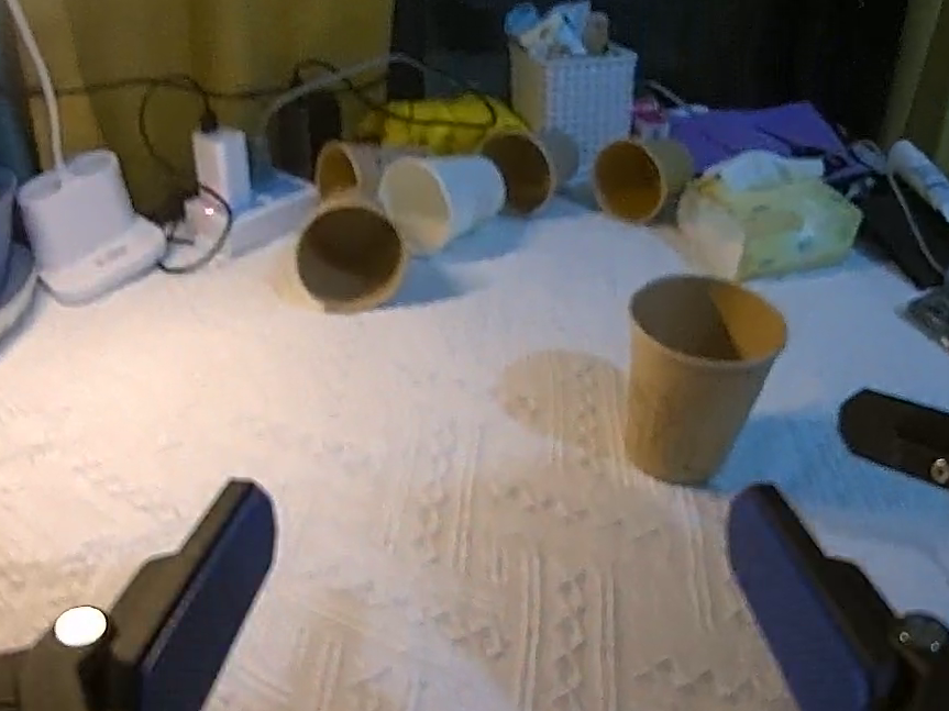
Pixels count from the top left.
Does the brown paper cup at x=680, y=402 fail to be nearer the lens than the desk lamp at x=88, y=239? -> No
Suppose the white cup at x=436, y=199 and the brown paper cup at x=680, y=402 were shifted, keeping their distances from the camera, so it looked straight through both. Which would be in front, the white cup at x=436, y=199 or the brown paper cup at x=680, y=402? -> The brown paper cup
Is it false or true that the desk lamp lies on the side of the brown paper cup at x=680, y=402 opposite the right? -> True
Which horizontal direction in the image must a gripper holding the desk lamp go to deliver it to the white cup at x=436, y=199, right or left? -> Right
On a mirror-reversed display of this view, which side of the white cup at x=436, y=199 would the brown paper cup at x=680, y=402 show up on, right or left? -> Left
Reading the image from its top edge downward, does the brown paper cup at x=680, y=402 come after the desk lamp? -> Yes
